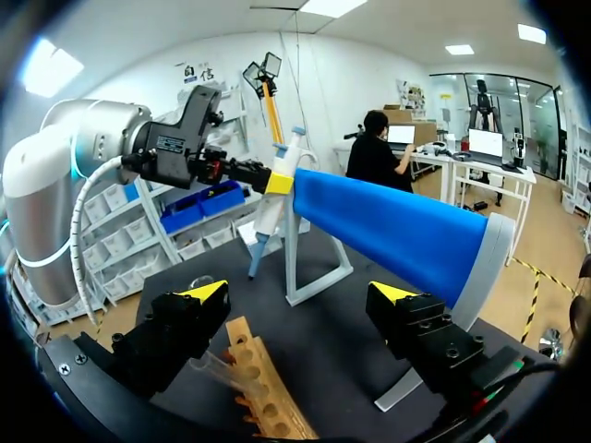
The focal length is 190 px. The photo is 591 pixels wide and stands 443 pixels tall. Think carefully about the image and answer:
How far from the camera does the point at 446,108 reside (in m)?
3.46

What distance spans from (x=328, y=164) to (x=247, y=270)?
8.171 feet

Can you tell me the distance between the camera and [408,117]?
9.811ft

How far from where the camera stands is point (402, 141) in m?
1.75

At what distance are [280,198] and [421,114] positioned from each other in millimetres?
5015

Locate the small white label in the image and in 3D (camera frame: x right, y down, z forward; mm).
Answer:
(174,144), at (-124, -70, 155)

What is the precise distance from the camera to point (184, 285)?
498 mm

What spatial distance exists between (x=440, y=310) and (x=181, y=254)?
6.833 ft

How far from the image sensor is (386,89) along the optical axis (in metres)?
2.91

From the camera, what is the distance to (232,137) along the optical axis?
1.58 m

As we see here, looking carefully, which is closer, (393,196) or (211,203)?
(393,196)

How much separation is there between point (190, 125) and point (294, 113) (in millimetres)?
2475

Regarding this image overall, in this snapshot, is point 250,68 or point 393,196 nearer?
point 393,196

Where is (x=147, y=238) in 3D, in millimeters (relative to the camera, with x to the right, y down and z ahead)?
(-1536, 235, 1518)

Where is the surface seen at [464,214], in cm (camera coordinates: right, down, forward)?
(10.6, 0.0, 9.3)

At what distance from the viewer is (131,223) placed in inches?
53.61

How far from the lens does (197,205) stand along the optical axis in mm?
1577

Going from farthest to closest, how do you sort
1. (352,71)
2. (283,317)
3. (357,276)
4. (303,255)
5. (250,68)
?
(352,71)
(250,68)
(303,255)
(357,276)
(283,317)
